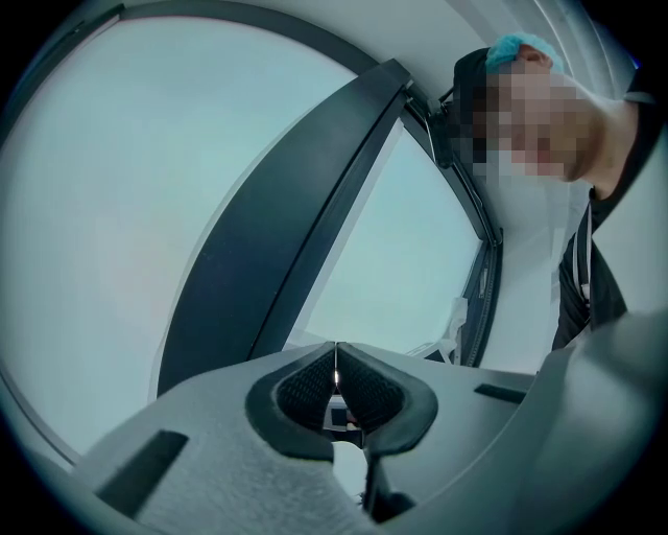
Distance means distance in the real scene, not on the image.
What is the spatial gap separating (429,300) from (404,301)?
14.8cm

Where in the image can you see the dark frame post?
(314, 219)

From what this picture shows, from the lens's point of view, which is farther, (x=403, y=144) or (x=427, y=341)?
(x=427, y=341)

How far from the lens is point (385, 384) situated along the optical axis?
0.199ft

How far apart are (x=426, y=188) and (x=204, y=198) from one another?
0.642m

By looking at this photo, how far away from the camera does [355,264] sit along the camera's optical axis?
1.362ft

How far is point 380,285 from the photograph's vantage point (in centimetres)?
45.5

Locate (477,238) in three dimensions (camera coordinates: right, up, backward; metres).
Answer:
(0.765, 0.140, -0.654)

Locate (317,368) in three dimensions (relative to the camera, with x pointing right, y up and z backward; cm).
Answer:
(-0.8, -6.0, -8.2)

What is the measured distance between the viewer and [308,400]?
7.2 cm

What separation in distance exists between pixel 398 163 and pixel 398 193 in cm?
10.0

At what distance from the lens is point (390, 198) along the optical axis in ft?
1.409

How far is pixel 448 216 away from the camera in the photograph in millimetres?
535

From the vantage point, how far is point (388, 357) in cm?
7.8

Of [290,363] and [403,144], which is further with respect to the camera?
[403,144]

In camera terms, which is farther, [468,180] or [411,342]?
[411,342]

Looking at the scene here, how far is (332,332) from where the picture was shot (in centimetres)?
41.5

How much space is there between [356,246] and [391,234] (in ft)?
0.415
